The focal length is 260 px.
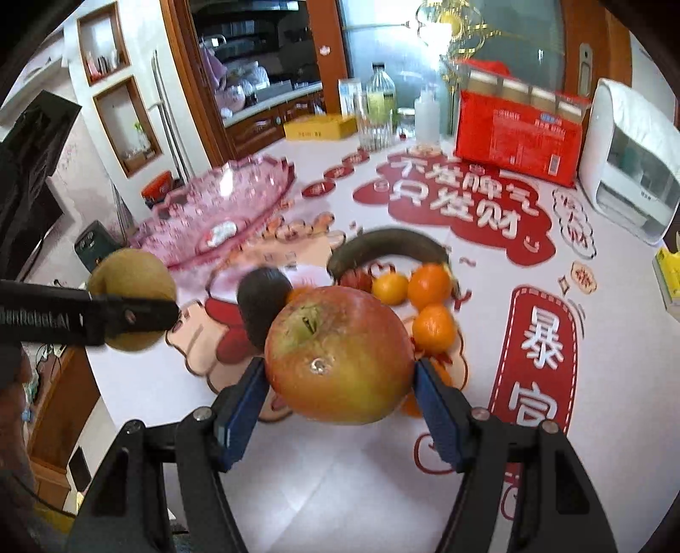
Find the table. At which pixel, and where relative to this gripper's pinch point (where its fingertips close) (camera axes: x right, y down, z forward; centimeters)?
(340, 480), offset (-0.2, 10.8, 3.3)

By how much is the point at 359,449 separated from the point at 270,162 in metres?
0.42

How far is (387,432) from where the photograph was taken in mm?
182

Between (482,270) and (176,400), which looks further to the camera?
(482,270)

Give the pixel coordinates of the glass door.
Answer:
(442, 38)

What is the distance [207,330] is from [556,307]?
40.3 centimetres

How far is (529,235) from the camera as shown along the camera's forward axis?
297 mm

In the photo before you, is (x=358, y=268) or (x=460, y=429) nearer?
(x=460, y=429)

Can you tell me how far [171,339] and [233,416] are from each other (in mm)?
258

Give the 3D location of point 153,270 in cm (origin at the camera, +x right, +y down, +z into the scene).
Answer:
(-11.0, -1.3, 12.3)

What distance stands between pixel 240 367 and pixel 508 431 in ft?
0.76

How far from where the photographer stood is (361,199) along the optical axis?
1.257 ft

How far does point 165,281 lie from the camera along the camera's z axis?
129mm

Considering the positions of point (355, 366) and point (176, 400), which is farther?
point (176, 400)

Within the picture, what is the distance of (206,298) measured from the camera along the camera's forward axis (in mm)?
297

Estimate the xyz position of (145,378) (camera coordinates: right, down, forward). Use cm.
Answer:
(-23.4, 10.2, 23.3)

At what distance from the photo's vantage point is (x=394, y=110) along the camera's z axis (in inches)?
20.78

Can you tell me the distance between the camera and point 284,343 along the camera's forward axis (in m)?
0.10

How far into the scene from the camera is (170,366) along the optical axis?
0.24 metres
